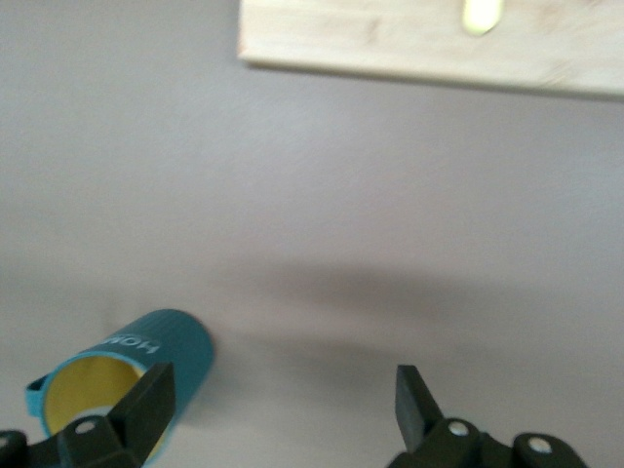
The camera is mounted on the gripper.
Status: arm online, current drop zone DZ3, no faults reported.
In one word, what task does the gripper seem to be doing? Grasping
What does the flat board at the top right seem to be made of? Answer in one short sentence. It seems to be made of light-coloured wood.
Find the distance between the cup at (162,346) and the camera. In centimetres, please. 25.9
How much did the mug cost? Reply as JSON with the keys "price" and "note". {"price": null, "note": "The photo doesn't show what the mug cost, so I can't tell."}
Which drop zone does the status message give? Drop zone DZ3
